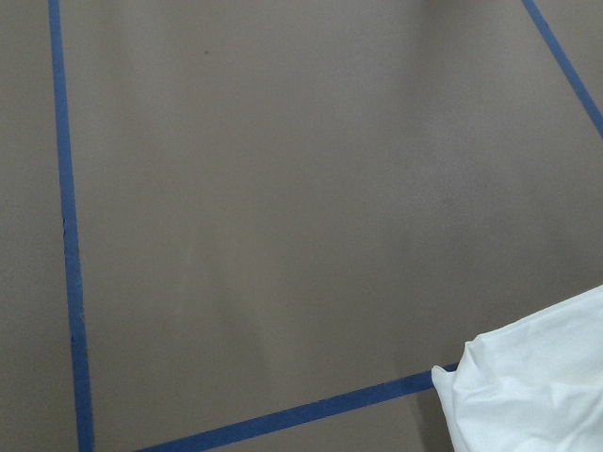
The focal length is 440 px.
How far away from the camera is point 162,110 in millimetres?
342

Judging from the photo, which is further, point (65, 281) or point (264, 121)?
point (264, 121)

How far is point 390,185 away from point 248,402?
6.87 inches

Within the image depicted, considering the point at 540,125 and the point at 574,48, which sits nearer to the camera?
the point at 540,125

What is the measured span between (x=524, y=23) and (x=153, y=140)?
0.319 meters

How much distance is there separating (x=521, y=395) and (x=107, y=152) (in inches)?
12.78

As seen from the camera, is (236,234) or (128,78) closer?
(236,234)

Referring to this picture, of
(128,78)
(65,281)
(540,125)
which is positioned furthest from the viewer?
(128,78)

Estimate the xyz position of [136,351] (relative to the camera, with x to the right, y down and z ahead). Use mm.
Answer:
(-105, 78, 278)

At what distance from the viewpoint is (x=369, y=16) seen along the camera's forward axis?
37.1cm

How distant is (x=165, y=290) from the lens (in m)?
0.291

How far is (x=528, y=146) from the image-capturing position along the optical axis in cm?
32.4

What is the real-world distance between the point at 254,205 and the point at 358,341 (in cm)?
11.7

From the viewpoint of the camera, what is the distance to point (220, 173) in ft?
1.054

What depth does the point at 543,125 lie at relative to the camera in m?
0.330

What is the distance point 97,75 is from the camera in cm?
35.4

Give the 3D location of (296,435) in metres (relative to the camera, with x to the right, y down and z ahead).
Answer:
(-0.003, 0.122, 0.259)

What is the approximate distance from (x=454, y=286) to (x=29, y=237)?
29.3 centimetres

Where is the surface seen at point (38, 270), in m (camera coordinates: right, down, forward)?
(-0.180, 0.029, 0.298)

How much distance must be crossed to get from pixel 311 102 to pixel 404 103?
2.84 inches

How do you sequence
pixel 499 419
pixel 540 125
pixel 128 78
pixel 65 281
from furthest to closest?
pixel 128 78 → pixel 540 125 → pixel 65 281 → pixel 499 419

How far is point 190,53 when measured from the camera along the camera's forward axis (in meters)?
0.361

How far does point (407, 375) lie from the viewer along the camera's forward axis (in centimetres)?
26.9
